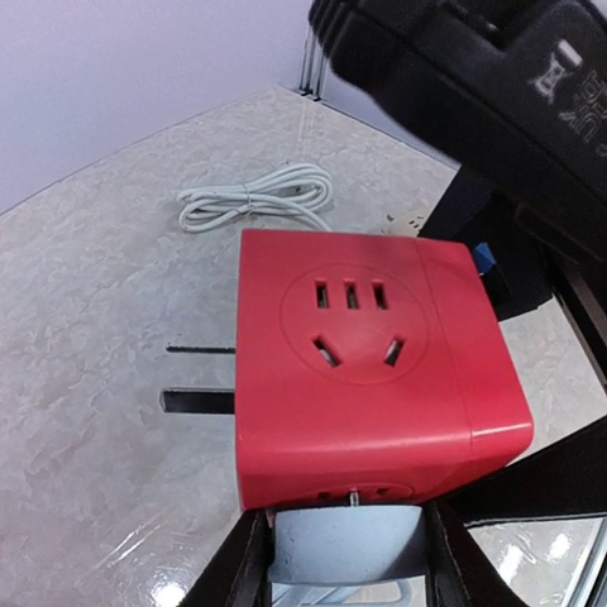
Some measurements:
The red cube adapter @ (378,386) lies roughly 3.8 centimetres from the fingertips.
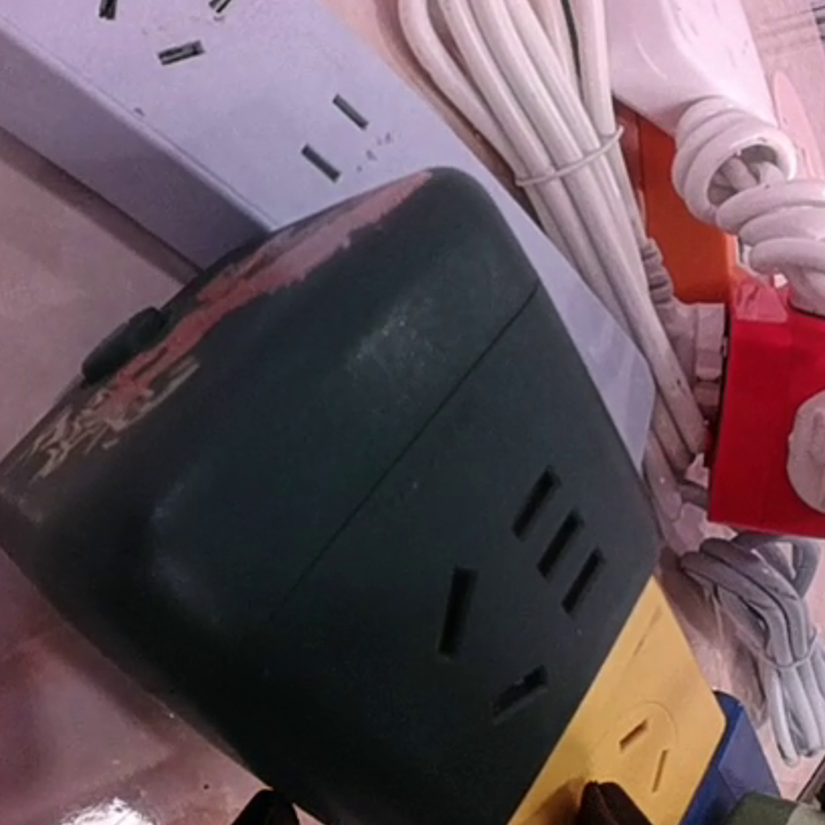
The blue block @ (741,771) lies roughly 7.6 centimetres from the fingertips.
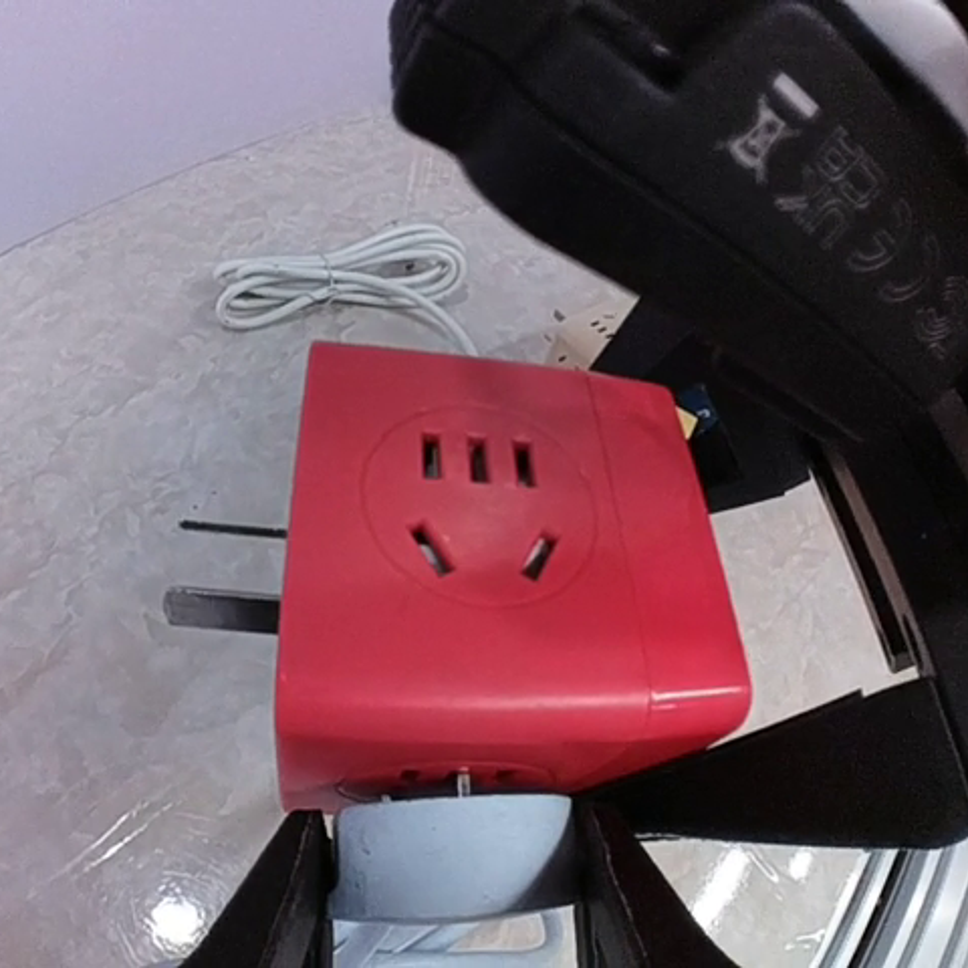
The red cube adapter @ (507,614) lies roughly 3.9 centimetres from the fingertips.
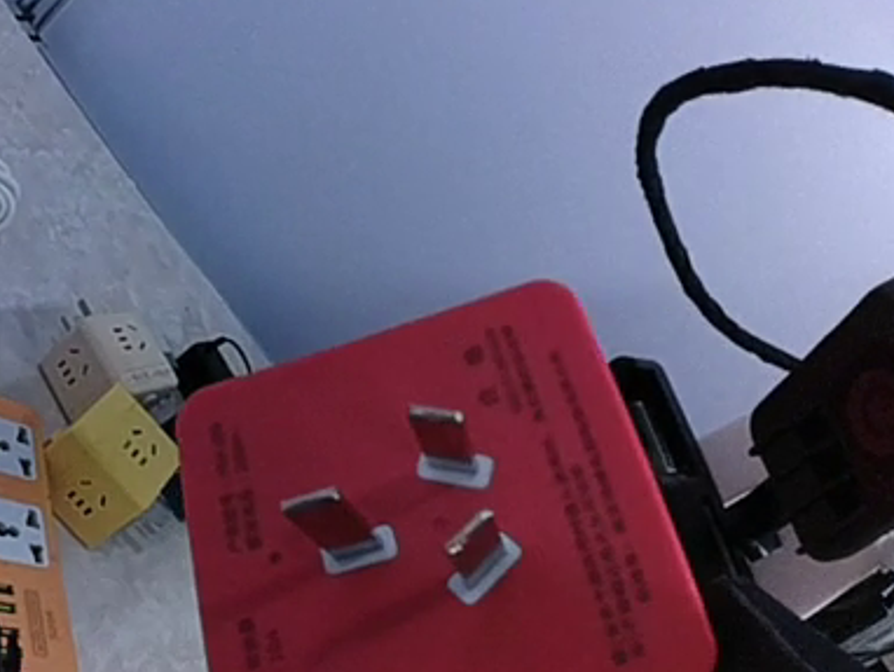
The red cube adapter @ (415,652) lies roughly 1.2 centimetres from the fingertips.
